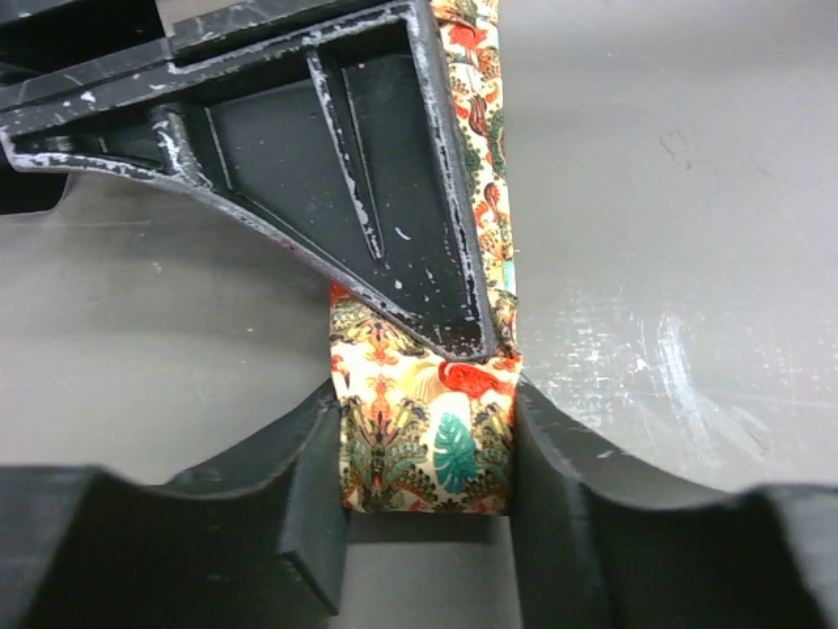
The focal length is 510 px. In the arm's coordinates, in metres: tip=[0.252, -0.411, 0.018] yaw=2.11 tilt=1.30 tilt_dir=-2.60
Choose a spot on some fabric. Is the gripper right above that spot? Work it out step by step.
Fabric: at (426, 444)
Where the gripper would land: (429, 381)
Error right in the picture ≈ 0.001 m
Error up in the picture ≈ -0.022 m
Picture right, in the arm's axes = (cos(yaw), sin(yaw)) = (cos(2.11), sin(2.11)) = (-0.513, 0.858)
Picture up, in the arm's axes = (-sin(yaw), cos(yaw)) = (-0.858, -0.513)
Move = error right × picture right + error up × picture up = 0.001 × (-0.513, 0.858) + (-0.022) × (-0.858, -0.513) = (0.018, 0.012) m
New position = tip + move = (0.252, -0.411) + (0.018, 0.012) = (0.270, -0.399) m
Length of the move = √(0.018² + 0.012²) = 0.022 m
Lined up (within 0.02 m)? 0.022 ≥ 0.02, so no
